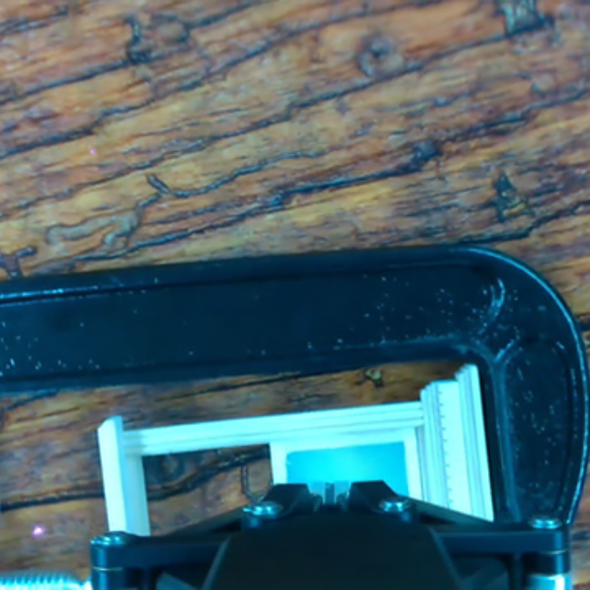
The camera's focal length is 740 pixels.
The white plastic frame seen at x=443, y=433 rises 0.024 m from the tabletop.
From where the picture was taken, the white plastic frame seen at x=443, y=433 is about 0.279 m away.
